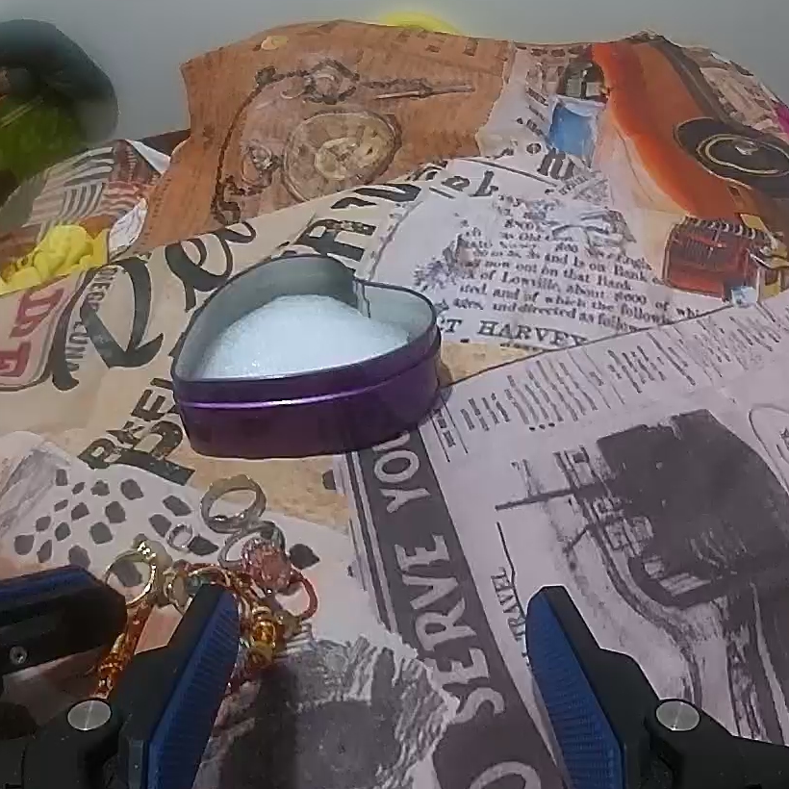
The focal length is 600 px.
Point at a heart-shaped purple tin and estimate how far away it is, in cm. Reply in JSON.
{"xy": [338, 409], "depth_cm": 20.3}
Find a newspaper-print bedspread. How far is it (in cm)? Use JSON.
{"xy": [691, 421], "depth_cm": 19.8}
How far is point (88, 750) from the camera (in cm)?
6.4
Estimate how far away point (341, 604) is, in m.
0.16
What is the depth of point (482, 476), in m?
0.20
